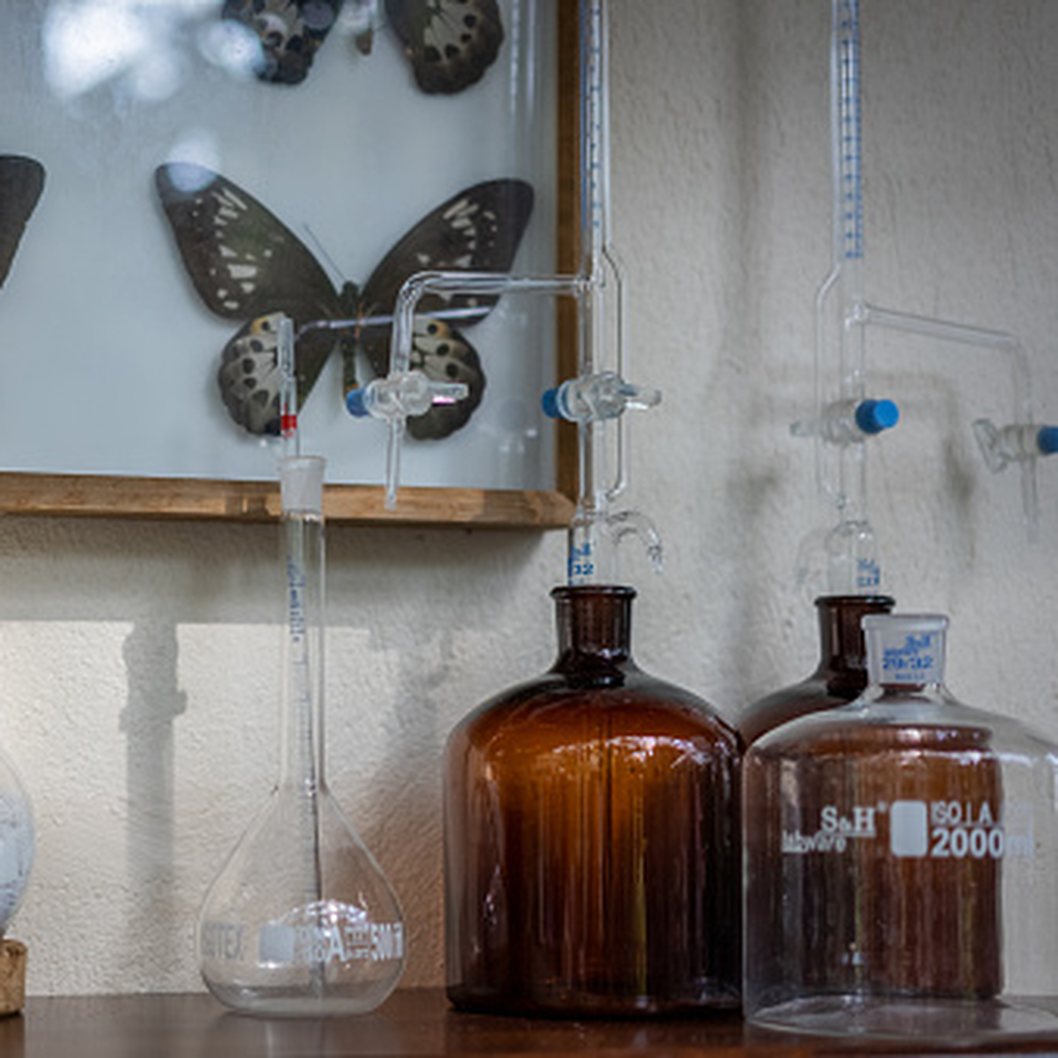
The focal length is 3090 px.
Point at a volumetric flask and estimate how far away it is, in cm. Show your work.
Position in the image: (301, 837)
Endpoints: (301, 457), (301, 1012)
Size in pixels = 1012 - 457 = 555 px
True size ~ 26.2 cm
Depth = focal length * true size / size in pixels = 3090 * 26.2 / 555 = 145.9 cm
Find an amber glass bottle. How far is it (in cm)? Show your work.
Position in the image: (594, 837)
Endpoints: (591, 1012), (594, 588)
Size in pixels = sqrt((594 - 591)**2 + (1012 - 588)**2) = 424 px
True size ~ 20.2 cm
Depth = focal length * true size / size in pixels = 3090 * 20.2 / 424 = 147.2 cm
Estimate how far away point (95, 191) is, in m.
1.574
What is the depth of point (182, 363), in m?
1.577
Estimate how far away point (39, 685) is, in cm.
156.1
